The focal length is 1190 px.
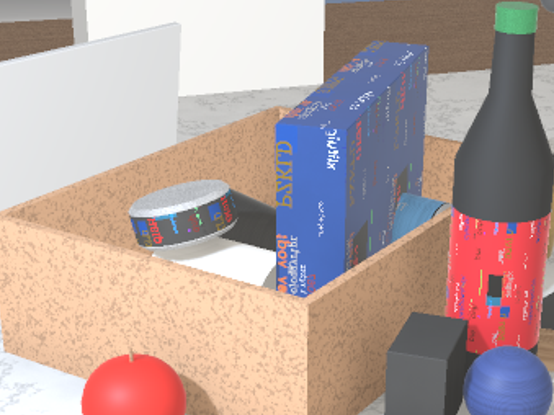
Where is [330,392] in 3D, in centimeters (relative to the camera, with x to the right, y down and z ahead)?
(3.9, 13.5, 86.2)

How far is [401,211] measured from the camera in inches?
41.50

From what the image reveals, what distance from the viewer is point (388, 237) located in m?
1.038

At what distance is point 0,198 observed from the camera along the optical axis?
108.0 centimetres

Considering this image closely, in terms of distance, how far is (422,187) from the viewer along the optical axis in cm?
119.3

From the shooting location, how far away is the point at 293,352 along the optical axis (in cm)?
82.9

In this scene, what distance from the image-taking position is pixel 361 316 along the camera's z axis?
0.879m

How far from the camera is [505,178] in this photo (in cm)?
86.0

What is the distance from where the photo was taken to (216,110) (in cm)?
170.1

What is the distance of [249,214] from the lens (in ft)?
3.647

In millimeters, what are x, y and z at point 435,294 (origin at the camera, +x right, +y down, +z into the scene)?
(131, 72, 982)
